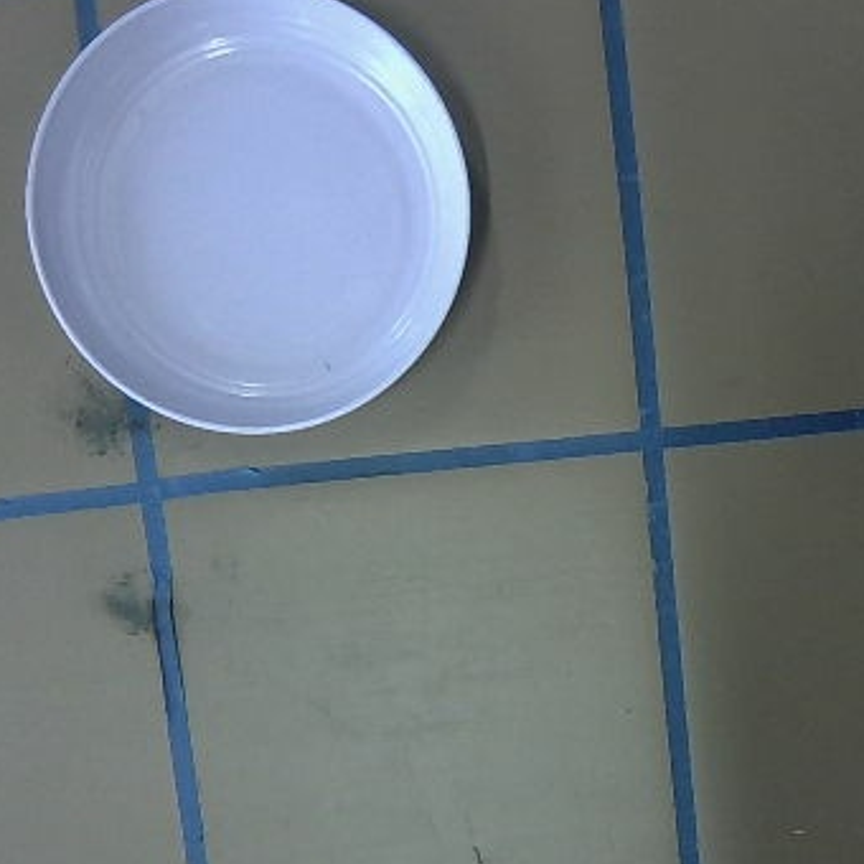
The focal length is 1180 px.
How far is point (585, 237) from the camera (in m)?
0.549
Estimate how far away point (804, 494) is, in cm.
55.9
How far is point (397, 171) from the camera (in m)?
0.543
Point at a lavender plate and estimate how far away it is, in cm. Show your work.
Position in the image: (250, 204)
Edge pixels: (26, 207), (471, 207)
Size in the image = 471 - 26 = 445 px
Actual size ~ 19.8 cm
Distance from the camera = focal length * actual size / size in the image = 1180 * 19.8 / 445 = 52.5 cm
